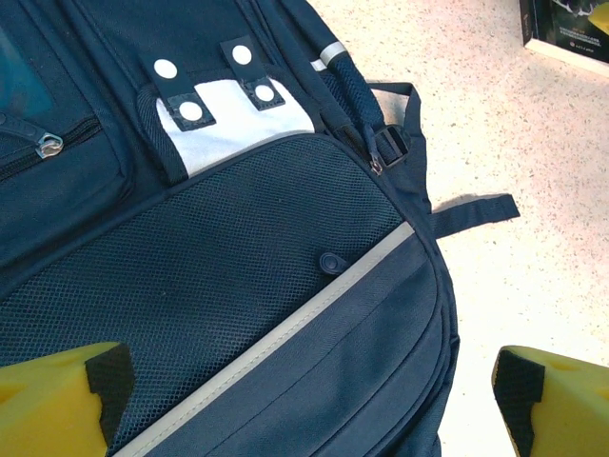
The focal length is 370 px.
Question: Check whether the surface at (122, 387) lies at a greater depth than the surface at (577, 397). True or false?
Answer: true

Question: What's the distance to the surface at (67, 232) from the camera position?
Answer: 20 centimetres

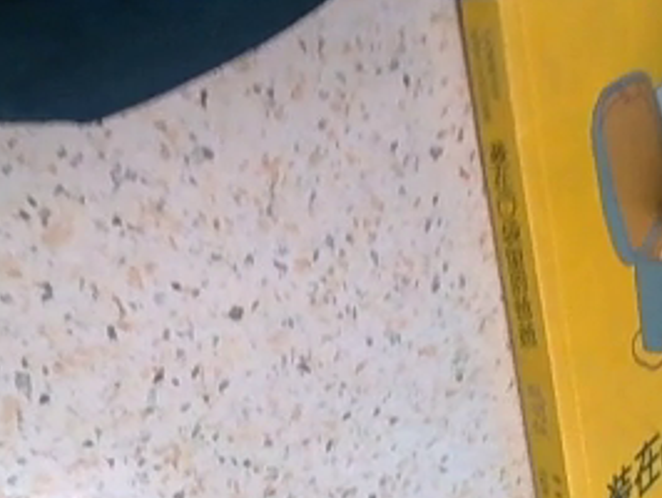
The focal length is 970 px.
Question: Check whether the surface at (282, 334) lies at a greater depth than the surface at (551, 245). True or false?
Answer: false

Question: What's the distance to the surface at (225, 13) from the camera position?
Answer: 14 centimetres

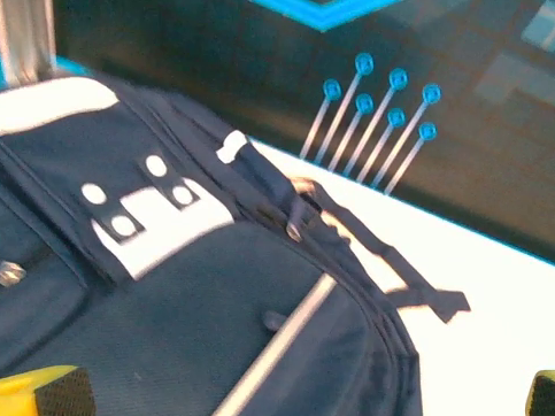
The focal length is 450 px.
Question: Check whether the surface at (330, 252) lies at a greater depth than the surface at (529, 241). True or false?
Answer: false

Question: What's the distance to the surface at (437, 122) from the camera position?
Answer: 47 centimetres

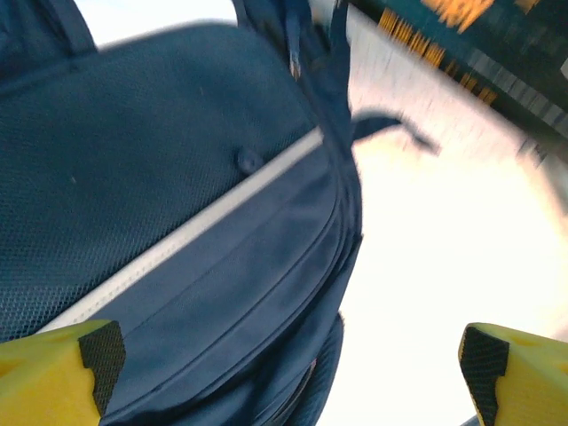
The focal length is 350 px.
Question: Check whether the surface at (467, 201) lies at a greater depth than the surface at (534, 176). True or false?
Answer: false

Question: What's the distance to the surface at (438, 104) from the camera position?
Answer: 39 centimetres

